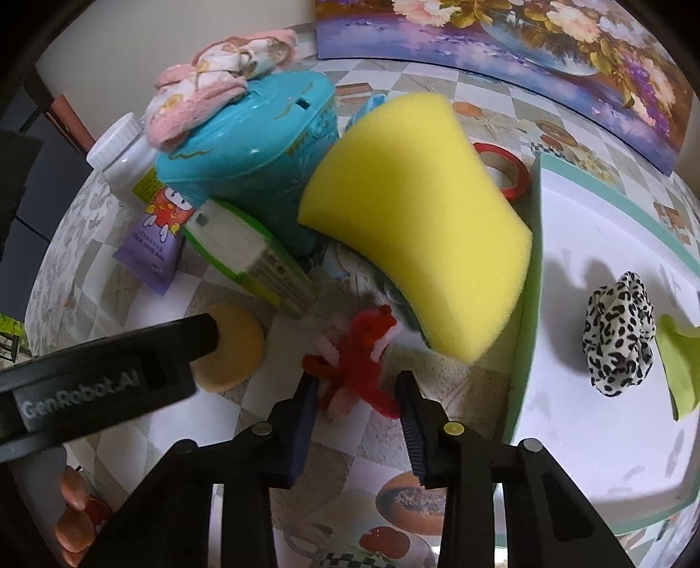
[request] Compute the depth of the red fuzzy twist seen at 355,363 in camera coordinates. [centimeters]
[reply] About 11.5 centimeters from the camera.
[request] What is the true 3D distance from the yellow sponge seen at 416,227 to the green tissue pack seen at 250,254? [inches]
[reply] 2.2 inches or so.
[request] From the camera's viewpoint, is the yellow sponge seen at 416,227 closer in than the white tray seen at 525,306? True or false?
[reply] true
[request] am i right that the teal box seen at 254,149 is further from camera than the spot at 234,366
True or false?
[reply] false
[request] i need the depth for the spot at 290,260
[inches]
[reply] Roughly 4.3 inches.
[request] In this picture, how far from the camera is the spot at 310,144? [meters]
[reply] About 0.098 meters from the camera.
